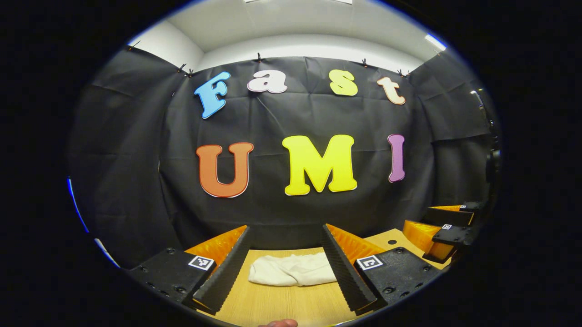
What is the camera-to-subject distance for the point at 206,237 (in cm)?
61.9

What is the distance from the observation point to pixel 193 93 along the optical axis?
63.0 cm

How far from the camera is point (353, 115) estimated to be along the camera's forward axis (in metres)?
0.646

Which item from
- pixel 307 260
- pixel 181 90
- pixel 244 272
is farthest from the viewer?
pixel 181 90

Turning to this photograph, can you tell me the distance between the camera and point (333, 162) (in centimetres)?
62.6

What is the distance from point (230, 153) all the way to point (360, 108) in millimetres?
719

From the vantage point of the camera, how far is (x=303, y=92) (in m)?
0.646

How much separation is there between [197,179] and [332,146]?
2.205 ft

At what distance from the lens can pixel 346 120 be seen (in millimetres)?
642

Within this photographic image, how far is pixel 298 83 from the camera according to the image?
64.9 cm

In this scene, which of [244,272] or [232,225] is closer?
[244,272]

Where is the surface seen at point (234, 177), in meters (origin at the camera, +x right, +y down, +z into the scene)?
(-0.249, 0.054, 0.629)

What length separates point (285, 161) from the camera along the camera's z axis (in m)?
0.626

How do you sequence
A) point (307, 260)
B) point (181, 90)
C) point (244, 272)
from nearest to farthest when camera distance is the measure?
point (244, 272) → point (307, 260) → point (181, 90)

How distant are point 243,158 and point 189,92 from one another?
2.029 ft

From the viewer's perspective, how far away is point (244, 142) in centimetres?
63.9

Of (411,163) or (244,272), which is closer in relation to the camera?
(244,272)

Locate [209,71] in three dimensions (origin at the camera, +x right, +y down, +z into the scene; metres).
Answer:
(-0.513, -0.698, 0.628)

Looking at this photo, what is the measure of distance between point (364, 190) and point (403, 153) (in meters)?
0.347

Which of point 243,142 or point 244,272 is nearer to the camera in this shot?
point 244,272

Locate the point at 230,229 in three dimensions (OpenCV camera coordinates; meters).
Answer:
(-0.288, 0.345, 0.615)

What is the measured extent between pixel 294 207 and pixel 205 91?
86.1 cm

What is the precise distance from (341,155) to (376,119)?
0.334m
